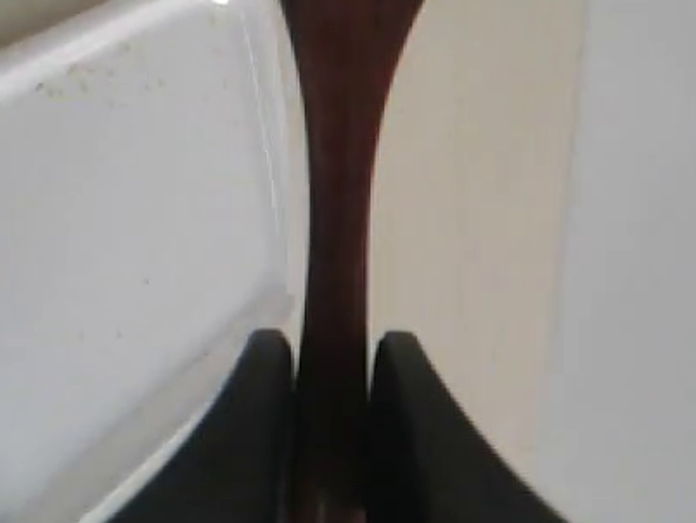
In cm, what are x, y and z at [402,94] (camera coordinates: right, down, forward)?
(2.8, -8.7, 43.8)

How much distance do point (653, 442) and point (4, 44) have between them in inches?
26.82

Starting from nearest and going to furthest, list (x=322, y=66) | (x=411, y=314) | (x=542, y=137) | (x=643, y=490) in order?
(x=322, y=66)
(x=411, y=314)
(x=542, y=137)
(x=643, y=490)

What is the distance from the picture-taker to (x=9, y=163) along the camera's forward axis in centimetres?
26.4

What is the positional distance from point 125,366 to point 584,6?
41.3 centimetres

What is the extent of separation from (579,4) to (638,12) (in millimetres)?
41

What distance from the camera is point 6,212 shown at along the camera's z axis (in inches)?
10.62

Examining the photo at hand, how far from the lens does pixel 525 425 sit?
0.826 meters

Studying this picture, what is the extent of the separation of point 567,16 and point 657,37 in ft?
0.197

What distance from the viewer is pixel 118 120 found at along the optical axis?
0.958 feet

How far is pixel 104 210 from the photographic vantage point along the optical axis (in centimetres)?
30.2

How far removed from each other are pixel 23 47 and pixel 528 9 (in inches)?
14.08

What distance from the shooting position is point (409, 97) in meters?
0.445

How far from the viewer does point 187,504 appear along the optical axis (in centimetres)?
7.8

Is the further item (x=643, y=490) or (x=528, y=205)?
(x=643, y=490)

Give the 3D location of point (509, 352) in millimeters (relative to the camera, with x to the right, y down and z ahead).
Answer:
(134, 74, 720)

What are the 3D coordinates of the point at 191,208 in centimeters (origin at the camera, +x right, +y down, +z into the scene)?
(-6.2, -2.1, 33.8)

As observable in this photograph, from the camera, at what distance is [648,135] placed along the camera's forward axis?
608 millimetres

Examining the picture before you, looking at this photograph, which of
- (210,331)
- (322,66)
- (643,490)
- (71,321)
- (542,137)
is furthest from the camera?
(643,490)

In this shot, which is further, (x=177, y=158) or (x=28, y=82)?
(x=177, y=158)

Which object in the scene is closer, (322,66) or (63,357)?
(322,66)

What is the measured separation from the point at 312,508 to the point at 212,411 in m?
0.021

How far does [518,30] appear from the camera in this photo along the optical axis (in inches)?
20.47
